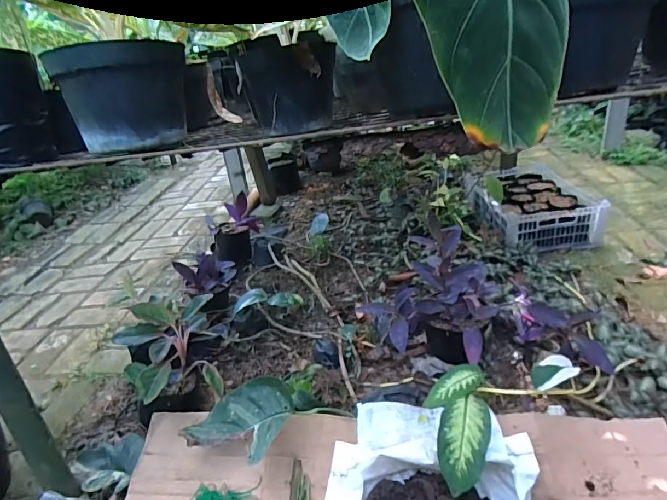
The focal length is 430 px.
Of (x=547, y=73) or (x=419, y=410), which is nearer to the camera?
(x=547, y=73)

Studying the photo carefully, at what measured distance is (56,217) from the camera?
2.273 m

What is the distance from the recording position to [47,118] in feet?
2.093

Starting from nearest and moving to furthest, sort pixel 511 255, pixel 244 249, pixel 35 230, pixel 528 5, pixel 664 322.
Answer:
pixel 528 5 < pixel 664 322 < pixel 511 255 < pixel 244 249 < pixel 35 230

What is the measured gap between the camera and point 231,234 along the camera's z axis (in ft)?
4.781

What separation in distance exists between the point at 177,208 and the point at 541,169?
1.703 m

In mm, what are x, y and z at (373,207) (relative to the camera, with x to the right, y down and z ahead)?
(179, -191, 1898)

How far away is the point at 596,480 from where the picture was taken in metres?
0.703

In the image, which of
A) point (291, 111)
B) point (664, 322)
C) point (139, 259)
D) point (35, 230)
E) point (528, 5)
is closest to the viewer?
point (528, 5)

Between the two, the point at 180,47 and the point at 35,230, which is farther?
the point at 35,230

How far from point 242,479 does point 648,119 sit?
2.622m

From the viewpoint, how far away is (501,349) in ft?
3.405

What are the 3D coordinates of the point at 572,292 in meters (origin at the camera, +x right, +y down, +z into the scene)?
(0.656, 0.117, 1.177)

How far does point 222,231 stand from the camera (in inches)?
57.23

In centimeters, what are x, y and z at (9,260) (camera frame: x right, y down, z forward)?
(-145.5, 4.8, 190.1)

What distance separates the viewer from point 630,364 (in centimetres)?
89.7

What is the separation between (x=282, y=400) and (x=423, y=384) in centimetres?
30.0

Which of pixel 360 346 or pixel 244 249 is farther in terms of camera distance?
pixel 244 249

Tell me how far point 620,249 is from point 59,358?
1.699 metres

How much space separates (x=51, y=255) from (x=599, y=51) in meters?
2.043

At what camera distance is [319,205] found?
80.22 inches

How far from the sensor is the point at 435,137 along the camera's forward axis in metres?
0.461

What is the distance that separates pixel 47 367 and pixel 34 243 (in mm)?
1175
